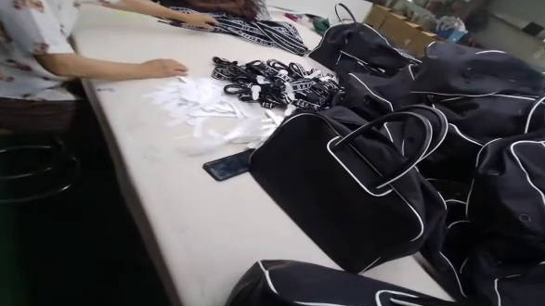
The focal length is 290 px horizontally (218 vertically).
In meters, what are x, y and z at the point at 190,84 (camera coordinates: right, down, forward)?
(-0.271, -0.321, 1.097)

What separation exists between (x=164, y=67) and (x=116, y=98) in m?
0.217

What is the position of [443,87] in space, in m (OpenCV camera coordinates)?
(0.445, -0.229, 0.670)

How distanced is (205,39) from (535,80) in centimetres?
138.7

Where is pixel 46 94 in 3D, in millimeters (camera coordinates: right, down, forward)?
(-643, -236, 1021)

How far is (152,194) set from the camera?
27.60 inches

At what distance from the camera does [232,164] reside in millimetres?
810

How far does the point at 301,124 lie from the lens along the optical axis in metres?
0.658

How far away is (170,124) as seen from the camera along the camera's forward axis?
893 mm

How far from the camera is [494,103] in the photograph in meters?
0.616

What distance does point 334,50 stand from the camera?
4.644 ft

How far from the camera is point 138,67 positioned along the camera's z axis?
39.75 inches

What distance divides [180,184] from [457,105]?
0.738 metres

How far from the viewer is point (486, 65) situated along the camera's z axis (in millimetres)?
615

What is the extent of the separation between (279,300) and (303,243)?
374 millimetres

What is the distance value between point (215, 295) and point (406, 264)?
1.477ft

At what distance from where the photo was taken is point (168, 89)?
101.2 cm
